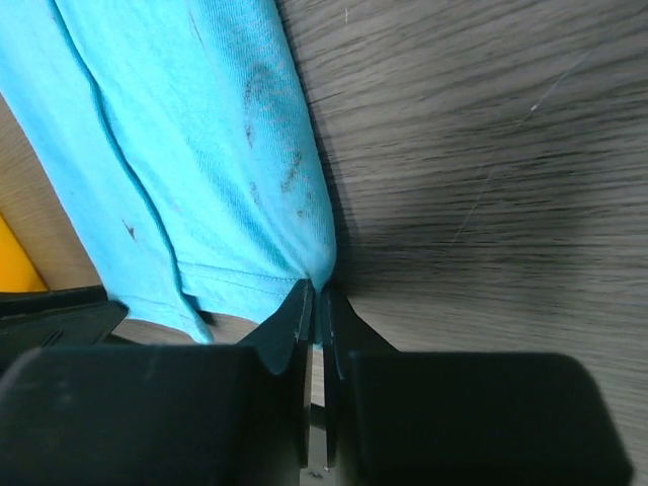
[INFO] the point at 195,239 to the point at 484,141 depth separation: 3 inches
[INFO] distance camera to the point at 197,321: 9 inches
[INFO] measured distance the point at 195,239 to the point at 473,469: 7 inches
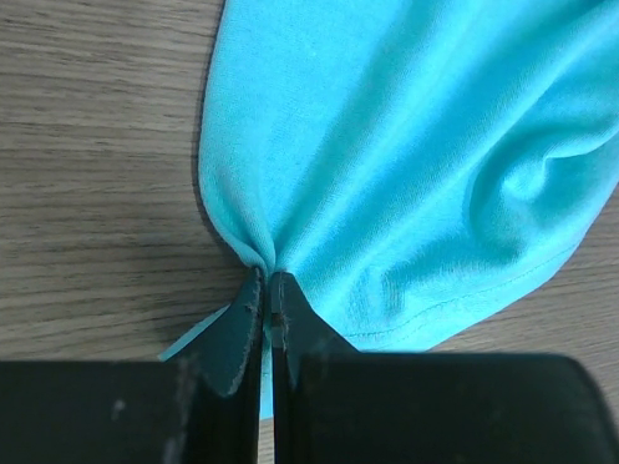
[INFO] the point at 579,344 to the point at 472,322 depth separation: 2 inches
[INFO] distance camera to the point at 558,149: 7 inches
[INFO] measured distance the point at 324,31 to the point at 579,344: 7 inches
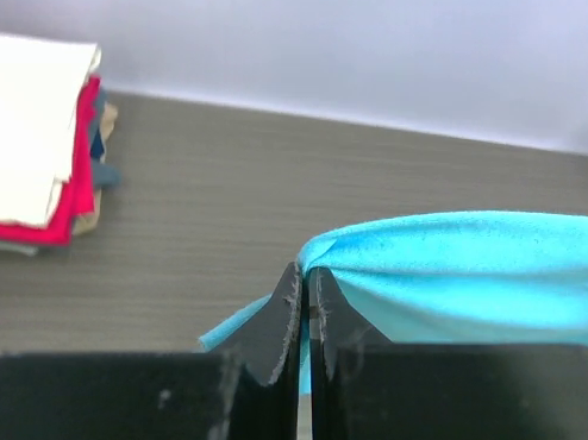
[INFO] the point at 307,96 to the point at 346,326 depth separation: 26 inches
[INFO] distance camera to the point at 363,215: 27 inches
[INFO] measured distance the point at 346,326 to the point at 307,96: 27 inches
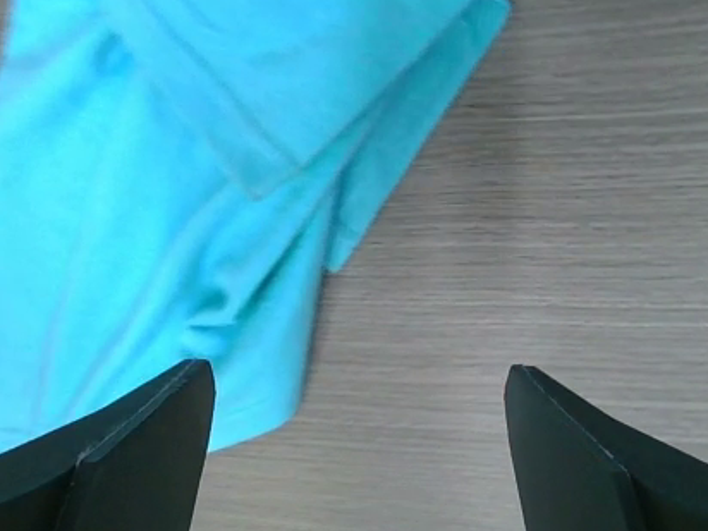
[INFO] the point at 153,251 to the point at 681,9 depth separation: 3 inches
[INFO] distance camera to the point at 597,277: 9 inches
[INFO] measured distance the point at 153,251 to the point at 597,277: 7 inches
